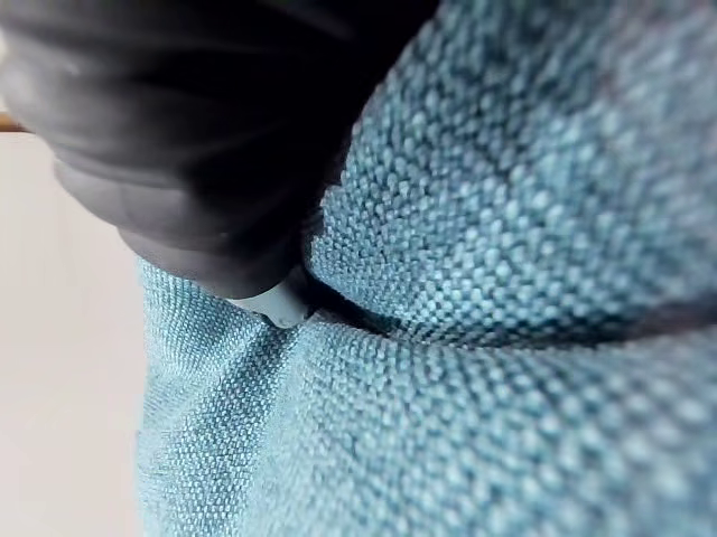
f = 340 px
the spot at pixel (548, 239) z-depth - 1.8 in
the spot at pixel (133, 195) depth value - 2.1 in
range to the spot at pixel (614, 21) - 1.4 in
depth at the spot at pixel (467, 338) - 2.3 in
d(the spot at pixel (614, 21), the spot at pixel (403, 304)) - 1.9 in
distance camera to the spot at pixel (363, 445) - 2.4 in
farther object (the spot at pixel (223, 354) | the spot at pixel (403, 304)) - The spot at pixel (223, 354)
